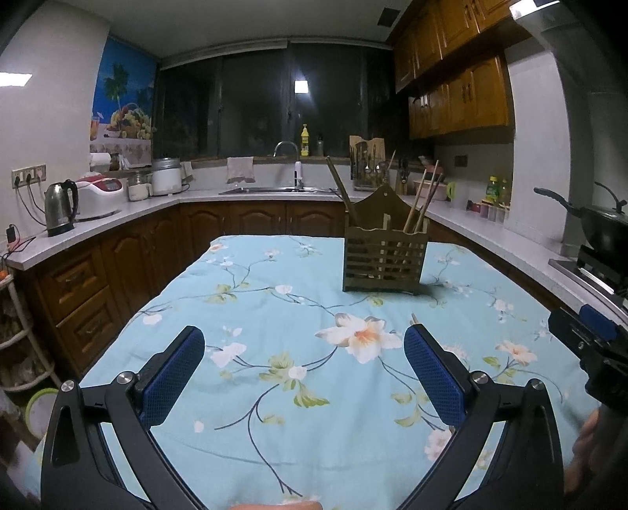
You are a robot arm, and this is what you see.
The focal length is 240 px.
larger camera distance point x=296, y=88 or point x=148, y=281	Point x=296, y=88
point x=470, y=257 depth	58.9 centimetres
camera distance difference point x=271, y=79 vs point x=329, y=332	142.1 centimetres
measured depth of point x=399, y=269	40.1 centimetres
